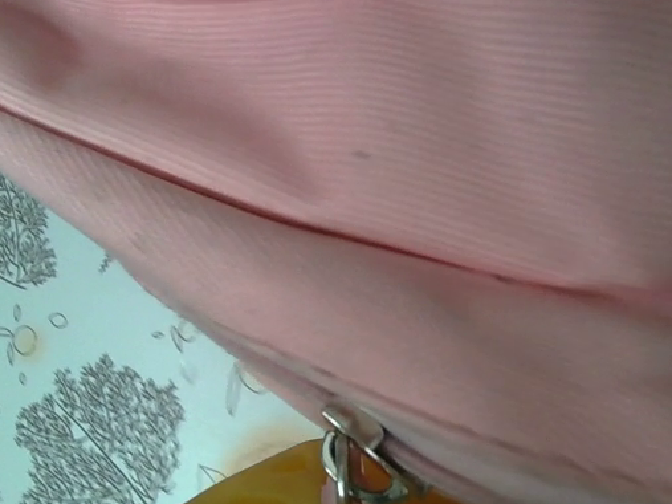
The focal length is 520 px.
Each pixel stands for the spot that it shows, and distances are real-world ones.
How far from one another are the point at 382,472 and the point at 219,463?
7.5 cm

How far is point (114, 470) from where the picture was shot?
145 mm

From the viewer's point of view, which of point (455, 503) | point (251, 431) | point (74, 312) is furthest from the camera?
point (74, 312)

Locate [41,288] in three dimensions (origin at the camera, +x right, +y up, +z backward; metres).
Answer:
(-0.092, -0.011, -0.161)

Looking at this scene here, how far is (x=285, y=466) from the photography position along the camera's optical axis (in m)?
0.080

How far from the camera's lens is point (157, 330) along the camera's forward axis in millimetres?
148

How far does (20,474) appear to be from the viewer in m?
0.152

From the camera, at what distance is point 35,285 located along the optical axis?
16.2 cm

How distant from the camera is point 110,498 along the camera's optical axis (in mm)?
144

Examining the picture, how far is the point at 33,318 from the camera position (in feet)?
0.526

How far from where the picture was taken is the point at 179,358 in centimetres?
14.5

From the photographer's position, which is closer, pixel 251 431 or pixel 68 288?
pixel 251 431

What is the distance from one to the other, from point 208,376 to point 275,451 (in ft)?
0.090

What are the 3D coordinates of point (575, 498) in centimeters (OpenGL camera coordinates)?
(3.6, -3.7, -7.6)

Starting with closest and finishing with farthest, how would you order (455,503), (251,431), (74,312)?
(455,503) < (251,431) < (74,312)

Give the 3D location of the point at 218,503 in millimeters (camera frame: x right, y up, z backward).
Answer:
(-16, -34, -68)

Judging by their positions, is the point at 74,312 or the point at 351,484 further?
the point at 74,312

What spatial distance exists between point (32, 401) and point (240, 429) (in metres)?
0.070

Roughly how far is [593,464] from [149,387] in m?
0.116

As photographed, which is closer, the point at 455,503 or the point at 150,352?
the point at 455,503

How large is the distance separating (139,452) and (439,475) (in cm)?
10.1

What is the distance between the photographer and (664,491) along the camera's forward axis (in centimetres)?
7.6
